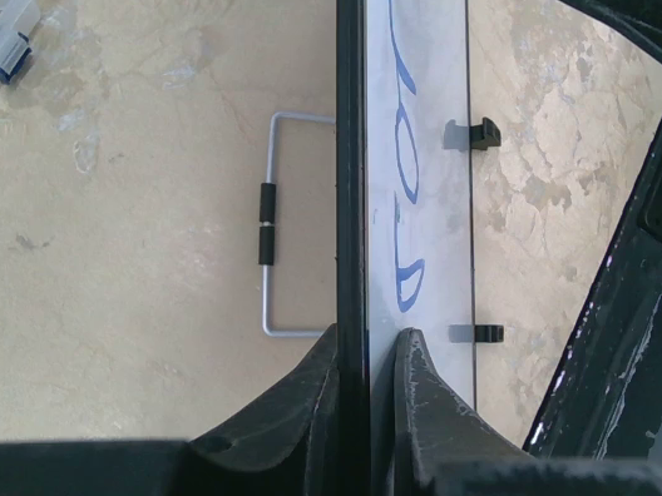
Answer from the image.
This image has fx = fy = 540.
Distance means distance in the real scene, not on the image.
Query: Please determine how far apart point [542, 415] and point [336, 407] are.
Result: 364 mm.
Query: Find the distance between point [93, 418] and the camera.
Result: 335 mm.
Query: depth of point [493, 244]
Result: 411 mm.
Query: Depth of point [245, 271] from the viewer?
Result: 363 mm.
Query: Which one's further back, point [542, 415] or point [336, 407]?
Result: Point [542, 415].
